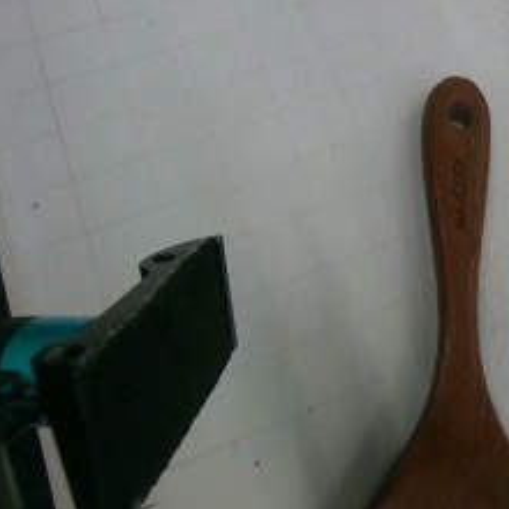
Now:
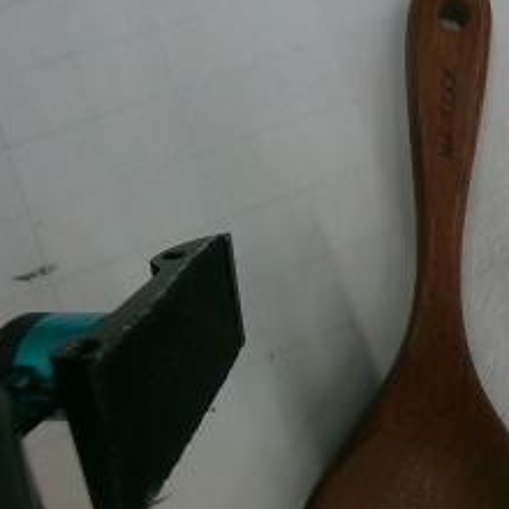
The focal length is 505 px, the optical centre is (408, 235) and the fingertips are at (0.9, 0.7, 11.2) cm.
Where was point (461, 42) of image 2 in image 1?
[467, 137]
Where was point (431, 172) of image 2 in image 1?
[448, 241]
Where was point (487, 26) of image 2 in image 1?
[487, 124]
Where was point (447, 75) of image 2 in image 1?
[457, 163]
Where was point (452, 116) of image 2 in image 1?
[463, 196]
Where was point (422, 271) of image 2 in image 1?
[444, 326]
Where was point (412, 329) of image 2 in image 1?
[438, 378]
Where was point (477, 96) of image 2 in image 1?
[483, 179]
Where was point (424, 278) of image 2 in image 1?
[447, 332]
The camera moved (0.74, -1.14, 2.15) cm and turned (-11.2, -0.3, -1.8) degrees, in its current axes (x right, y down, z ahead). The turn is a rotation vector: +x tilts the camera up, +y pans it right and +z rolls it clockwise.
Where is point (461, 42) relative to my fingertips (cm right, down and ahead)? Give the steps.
Match in image 1: (467, 137)
Lens distortion: small
Without the rotation = (467, 137) rotated by (11.2, 0.3, 1.8) degrees = (478, 31)
Shift in x = 478 - 461 = 17 px
Pixels from centre = 478 - 408 = 70 px
Depth = (focal length × move right - pixels from centre × move ahead) / shift = (505 × 0.74 - 70 × 2.15) / 17 = (373.7 - 150.5) / 17 = 223.2 / 17 = 13.1 cm
Right of the camera = (x - centre x) × depth / focal length = (461 - 408) × 13.1 / 505 = 1.4 cm
Down from the camera = (y - centre y) × depth / focal length = (42 - 235) × 13.1 / 505 = -5.0 cm
From the fingertips = (right, down, depth) - fingertips = (1.4, -5.0, 13.1) - (0.9, 0.7, 11.2) = (0.5, -5.7, 1.9) cm
Is that point where the fingertips would close? no
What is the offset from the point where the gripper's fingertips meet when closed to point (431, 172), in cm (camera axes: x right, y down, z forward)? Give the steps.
Match in image 1: (448, 241)
Lens distortion: small
Without the rotation = (448, 241) rotated by (11.2, 0.3, 1.8) degrees = (453, 143)
Shift in y = 143 - 172 = -29 px
Pixels from centre = 143 - 235 = -92 px
Depth = (focal length × move down - pixels from centre × move ahead) / shift = (505 × (-1.14) - (-92) × 2.15) / (-29) = (-575.7 - (-197.8)) / (-29) = -377.9 / (-29) = 13.0 cm
Right of the camera = (x - centre x) × depth / focal length = (431 - 408) × 13.0 / 505 = 0.6 cm
Down from the camera = (y - centre y) × depth / focal length = (172 - 235) × 13.0 / 505 = -1.6 cm
From the fingertips = (right, down, depth) - fingertips = (0.6, -1.6, 13.0) - (0.9, 0.7, 11.2) = (-0.3, -2.3, 1.8) cm
Is that point where the fingertips would close? no
